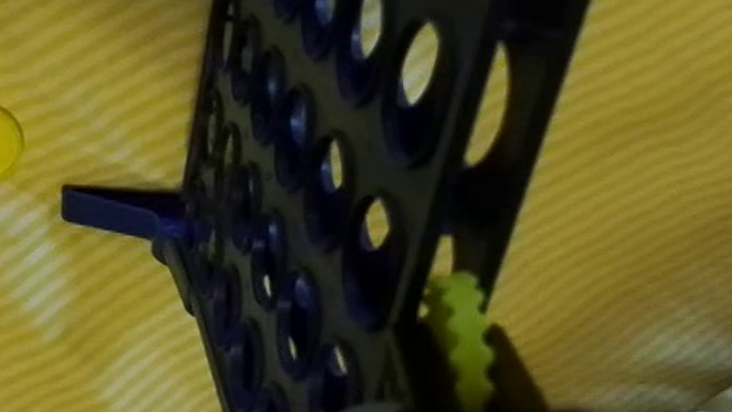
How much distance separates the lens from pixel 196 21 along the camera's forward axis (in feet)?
1.215

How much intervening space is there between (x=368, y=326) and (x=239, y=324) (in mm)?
102

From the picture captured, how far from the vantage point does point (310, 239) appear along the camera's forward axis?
0.218 meters

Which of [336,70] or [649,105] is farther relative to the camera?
[649,105]

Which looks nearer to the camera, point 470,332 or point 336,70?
point 470,332

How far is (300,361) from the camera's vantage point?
217 mm

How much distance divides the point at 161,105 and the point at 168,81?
11mm

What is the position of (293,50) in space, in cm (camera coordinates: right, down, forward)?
(-1.9, -4.0, 24.6)

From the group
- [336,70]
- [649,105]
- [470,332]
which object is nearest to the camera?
[470,332]

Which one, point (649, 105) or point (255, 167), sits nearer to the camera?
point (255, 167)

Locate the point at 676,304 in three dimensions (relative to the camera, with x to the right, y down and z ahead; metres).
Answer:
(0.155, 0.050, 0.493)

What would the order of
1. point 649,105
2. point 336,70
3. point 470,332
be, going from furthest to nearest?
1. point 649,105
2. point 336,70
3. point 470,332

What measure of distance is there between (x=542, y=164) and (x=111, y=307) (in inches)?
8.04

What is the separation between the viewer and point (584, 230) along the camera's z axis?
1.512 feet

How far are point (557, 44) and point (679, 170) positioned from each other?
32.9cm

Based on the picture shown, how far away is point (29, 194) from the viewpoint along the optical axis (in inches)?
15.18

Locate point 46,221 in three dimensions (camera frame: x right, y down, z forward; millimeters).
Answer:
(-135, 6, 392)

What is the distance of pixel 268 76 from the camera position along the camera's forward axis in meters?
0.268

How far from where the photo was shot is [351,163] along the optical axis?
200mm

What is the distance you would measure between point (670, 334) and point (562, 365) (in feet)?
0.190

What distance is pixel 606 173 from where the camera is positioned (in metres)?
0.451

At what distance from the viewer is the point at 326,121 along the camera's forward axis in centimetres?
21.6

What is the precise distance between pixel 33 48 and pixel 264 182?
15.3 cm
